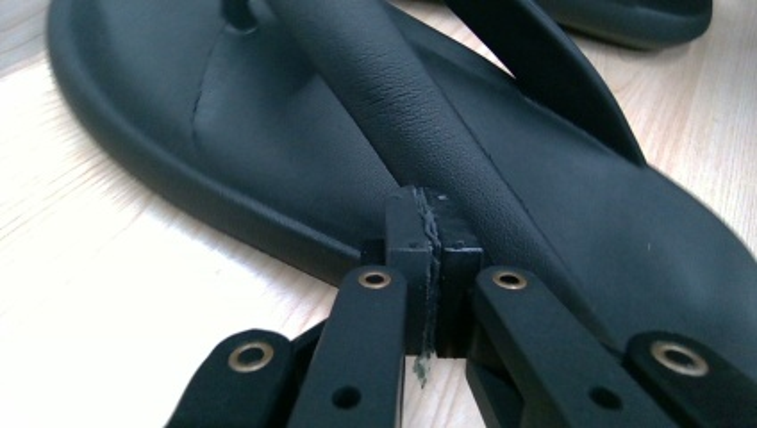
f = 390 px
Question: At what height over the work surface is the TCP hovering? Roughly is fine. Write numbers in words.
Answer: three centimetres

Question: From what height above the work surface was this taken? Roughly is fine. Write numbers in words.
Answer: thirteen centimetres

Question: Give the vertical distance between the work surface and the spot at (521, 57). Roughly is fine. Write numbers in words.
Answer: two centimetres

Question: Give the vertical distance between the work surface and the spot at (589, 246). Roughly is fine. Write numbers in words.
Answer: zero centimetres

